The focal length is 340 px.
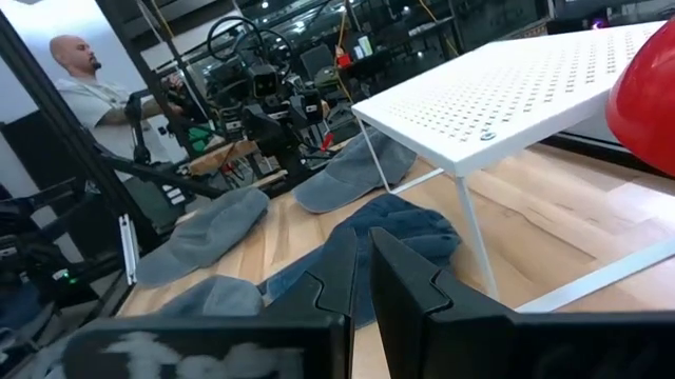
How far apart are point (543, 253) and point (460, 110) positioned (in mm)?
160

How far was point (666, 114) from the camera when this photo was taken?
0.16 m

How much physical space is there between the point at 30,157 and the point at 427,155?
3986 mm

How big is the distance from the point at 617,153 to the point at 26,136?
4022 millimetres

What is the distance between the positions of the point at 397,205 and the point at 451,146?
0.736 feet

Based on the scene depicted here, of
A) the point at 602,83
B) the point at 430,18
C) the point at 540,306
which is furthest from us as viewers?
the point at 430,18

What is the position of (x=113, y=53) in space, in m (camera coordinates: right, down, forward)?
(-1.153, -0.697, 1.761)

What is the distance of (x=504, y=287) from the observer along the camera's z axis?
0.30 m

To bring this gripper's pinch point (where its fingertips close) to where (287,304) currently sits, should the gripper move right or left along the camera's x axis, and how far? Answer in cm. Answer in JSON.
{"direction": "left", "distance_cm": 1.9}

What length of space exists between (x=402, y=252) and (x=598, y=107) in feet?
0.70

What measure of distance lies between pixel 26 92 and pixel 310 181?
0.54m

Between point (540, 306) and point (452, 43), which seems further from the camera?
point (452, 43)

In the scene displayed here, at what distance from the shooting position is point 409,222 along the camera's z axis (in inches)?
16.08

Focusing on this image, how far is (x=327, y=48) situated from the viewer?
13.519 ft

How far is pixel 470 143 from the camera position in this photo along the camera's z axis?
22.2cm

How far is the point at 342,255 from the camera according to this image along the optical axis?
8.4cm

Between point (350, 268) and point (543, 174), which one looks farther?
point (543, 174)

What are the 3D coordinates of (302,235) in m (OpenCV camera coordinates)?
(-0.054, 0.078, 0.558)

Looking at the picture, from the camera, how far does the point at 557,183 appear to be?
405mm

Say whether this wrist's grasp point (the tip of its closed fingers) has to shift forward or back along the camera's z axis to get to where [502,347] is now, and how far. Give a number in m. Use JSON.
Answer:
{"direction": "back", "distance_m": 0.071}

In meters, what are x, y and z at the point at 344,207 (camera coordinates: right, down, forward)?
(0.015, 0.035, 0.586)

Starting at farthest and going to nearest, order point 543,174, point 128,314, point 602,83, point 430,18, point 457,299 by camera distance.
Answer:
1. point 430,18
2. point 128,314
3. point 543,174
4. point 602,83
5. point 457,299

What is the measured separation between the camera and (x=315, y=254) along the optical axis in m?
0.42

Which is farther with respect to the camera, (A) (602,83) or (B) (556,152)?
(B) (556,152)

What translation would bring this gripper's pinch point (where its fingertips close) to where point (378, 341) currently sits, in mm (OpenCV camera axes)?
(28, 122, 201)

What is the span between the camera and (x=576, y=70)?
266 mm

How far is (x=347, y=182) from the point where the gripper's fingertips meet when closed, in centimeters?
51.1
